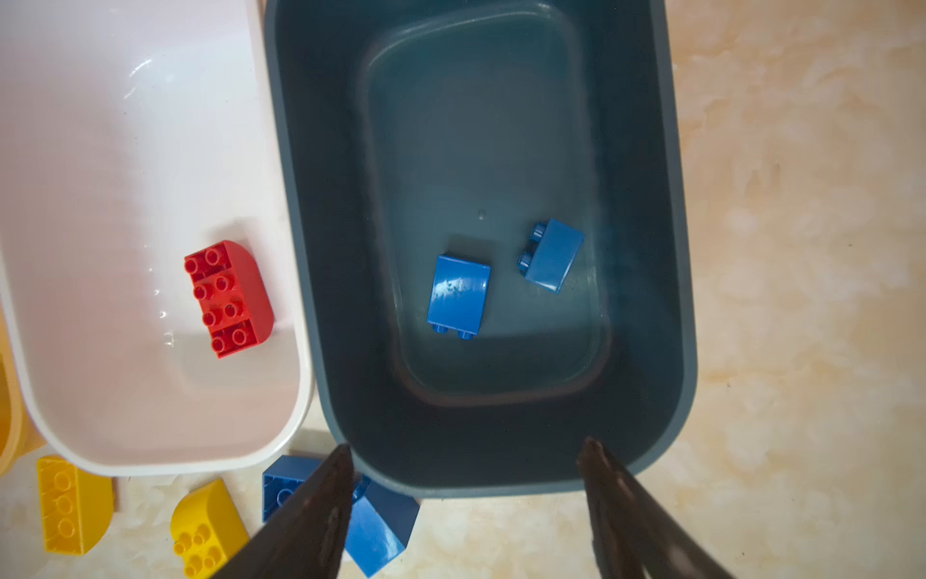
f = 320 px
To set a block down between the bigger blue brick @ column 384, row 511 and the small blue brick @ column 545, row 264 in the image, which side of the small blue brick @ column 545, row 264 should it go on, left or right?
left
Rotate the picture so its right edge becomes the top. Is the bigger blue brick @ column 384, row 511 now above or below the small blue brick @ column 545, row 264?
below
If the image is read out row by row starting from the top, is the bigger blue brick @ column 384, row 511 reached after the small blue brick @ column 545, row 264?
yes
